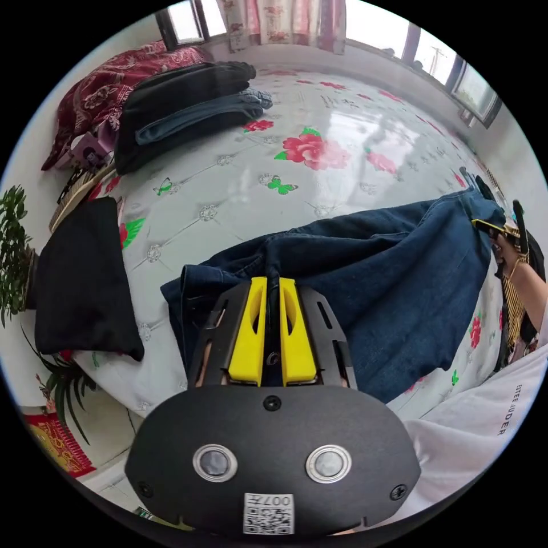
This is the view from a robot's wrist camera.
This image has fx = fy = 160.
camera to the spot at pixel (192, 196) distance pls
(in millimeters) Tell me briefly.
Roughly 234 mm.
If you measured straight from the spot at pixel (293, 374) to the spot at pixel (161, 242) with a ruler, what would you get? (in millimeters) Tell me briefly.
Roughly 265 mm.
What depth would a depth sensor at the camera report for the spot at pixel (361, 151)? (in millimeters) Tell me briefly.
Somewhere near 254 mm.
